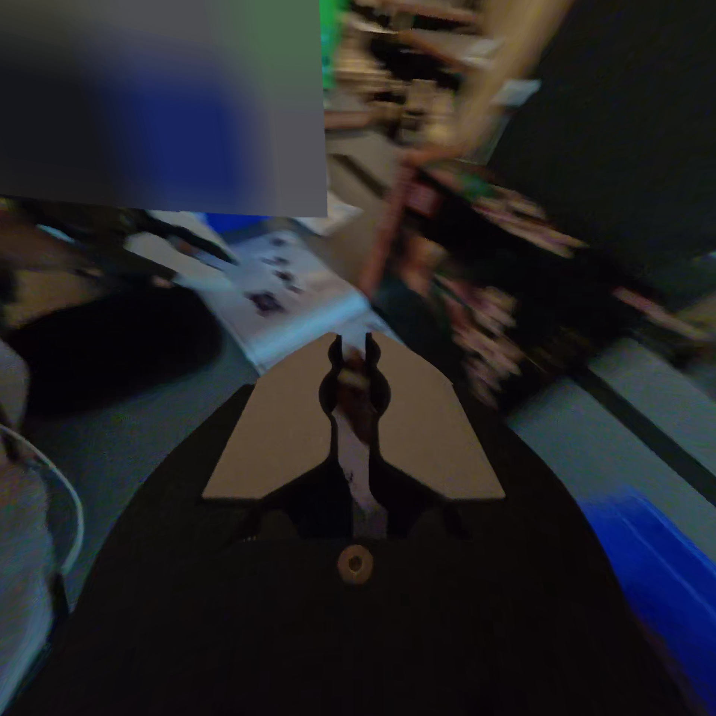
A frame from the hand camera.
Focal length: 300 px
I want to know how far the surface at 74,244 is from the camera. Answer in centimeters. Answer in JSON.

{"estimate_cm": 22.6}

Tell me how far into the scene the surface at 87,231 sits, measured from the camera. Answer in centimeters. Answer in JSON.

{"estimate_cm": 22.1}

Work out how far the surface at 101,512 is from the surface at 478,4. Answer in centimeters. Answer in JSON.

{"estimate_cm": 364.9}

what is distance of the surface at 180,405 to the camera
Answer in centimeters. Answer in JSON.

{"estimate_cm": 30.0}

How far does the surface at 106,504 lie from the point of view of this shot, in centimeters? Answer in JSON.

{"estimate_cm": 24.4}

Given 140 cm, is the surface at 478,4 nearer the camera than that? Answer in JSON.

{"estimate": false}

